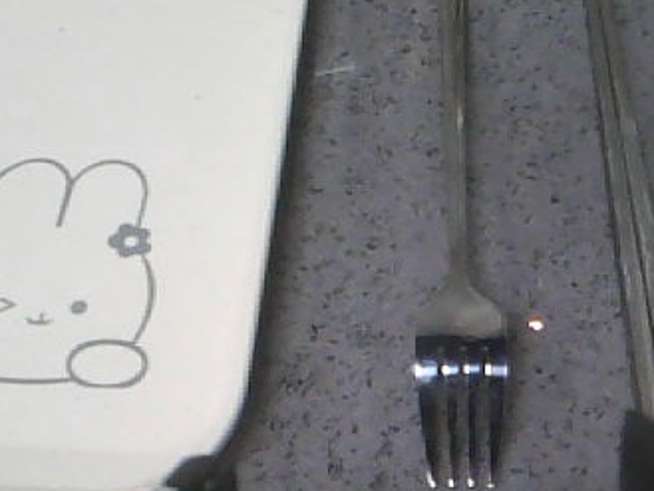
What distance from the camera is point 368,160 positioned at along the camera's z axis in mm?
294

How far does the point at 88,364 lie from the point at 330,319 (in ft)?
0.212

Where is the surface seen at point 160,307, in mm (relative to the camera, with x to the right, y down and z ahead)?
(-45, 17, 272)

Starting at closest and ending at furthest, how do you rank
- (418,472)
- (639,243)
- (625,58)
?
(418,472) → (639,243) → (625,58)

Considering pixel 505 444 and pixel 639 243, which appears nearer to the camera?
pixel 505 444

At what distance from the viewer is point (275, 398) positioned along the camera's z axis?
257mm

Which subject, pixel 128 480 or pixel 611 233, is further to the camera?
pixel 611 233

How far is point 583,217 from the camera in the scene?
278mm

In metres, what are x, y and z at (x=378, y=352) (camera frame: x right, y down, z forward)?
(0.014, 0.029, 0.262)

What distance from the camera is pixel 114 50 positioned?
1.055 ft

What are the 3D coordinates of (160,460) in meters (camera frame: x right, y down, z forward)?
(-0.041, 0.054, 0.250)

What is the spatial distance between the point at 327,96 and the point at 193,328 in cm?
8.8

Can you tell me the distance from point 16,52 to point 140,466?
0.148 m

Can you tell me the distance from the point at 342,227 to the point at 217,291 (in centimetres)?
4.0

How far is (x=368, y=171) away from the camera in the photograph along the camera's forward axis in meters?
0.292

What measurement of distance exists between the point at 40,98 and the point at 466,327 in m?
0.153

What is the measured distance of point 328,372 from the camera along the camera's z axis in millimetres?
260

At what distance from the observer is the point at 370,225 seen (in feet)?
0.925

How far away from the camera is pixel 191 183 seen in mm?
292

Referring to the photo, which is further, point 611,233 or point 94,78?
point 94,78

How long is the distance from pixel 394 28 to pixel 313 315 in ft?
0.351

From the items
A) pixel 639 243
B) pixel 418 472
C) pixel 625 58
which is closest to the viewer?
pixel 418 472

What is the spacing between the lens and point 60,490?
0.810 feet
